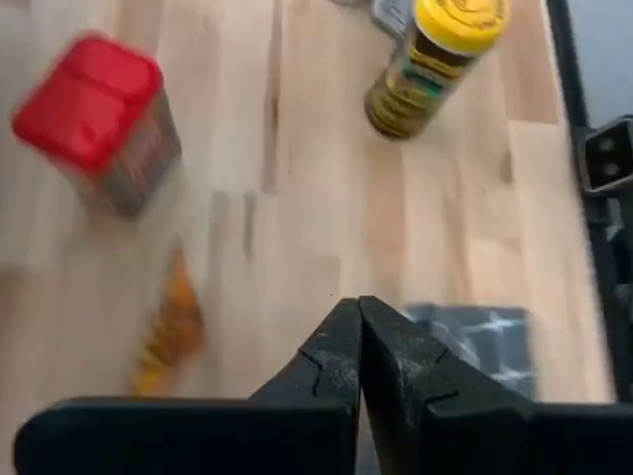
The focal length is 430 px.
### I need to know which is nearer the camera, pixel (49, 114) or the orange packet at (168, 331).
Pixel (49, 114)

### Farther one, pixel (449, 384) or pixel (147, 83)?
Pixel (147, 83)

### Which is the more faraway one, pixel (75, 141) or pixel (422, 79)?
Pixel (422, 79)

